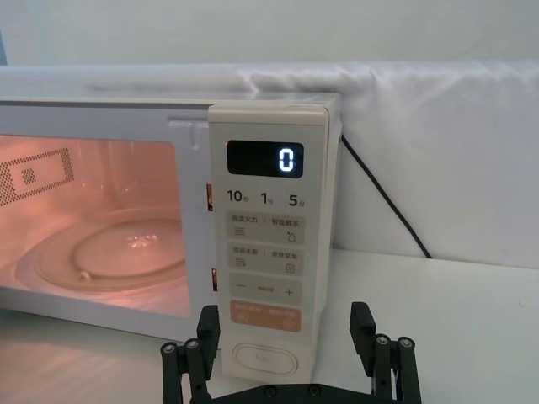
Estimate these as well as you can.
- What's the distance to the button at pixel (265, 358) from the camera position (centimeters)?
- 28.4cm
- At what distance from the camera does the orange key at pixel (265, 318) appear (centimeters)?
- 26.8cm
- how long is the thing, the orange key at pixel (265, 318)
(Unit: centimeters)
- 5.8cm
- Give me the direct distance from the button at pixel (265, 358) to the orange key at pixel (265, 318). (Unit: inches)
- 1.7in
